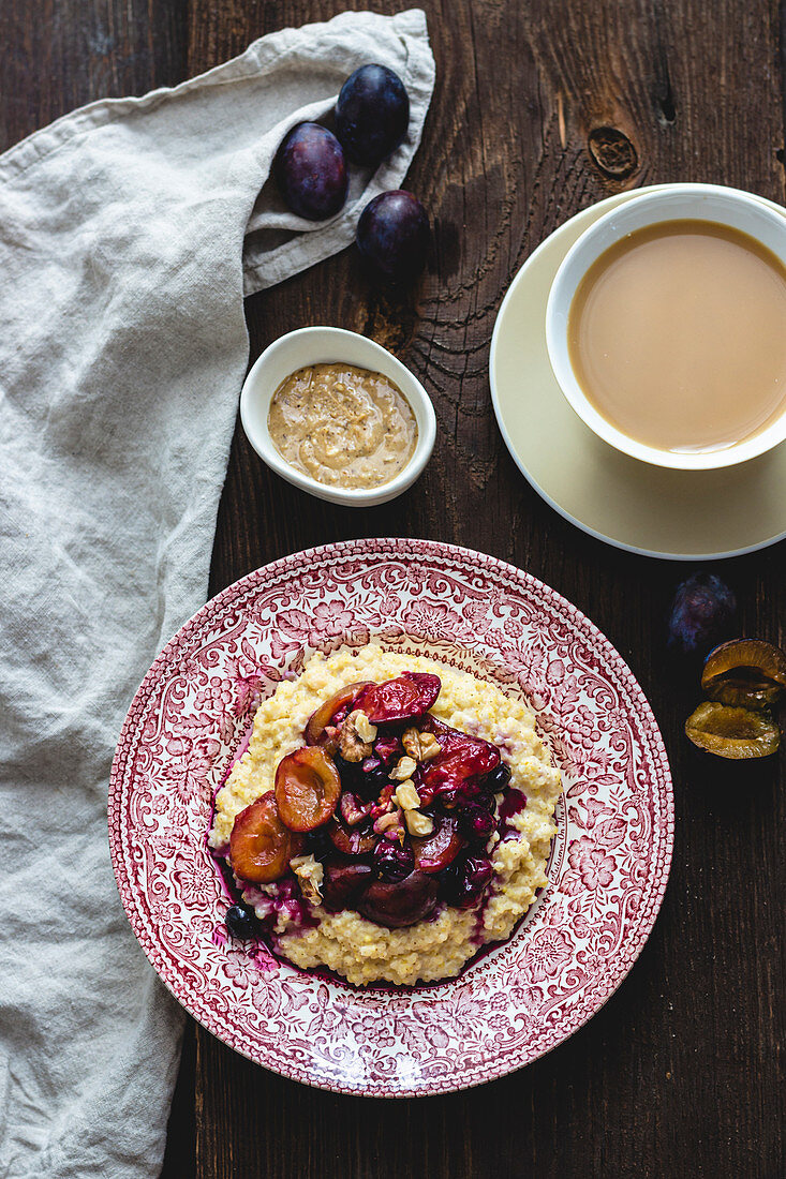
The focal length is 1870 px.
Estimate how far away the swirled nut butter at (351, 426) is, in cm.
77.6
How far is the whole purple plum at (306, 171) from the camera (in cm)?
79.0
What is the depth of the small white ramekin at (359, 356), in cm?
76.8
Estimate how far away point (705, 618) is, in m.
0.780
